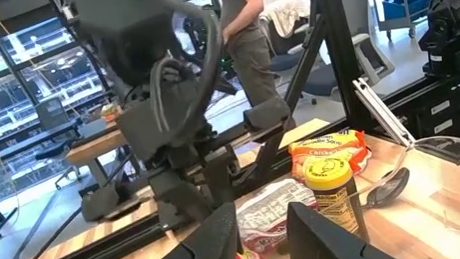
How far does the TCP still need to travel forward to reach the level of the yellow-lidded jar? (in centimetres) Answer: About 21.0 centimeters.
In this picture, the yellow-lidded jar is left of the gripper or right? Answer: Right!
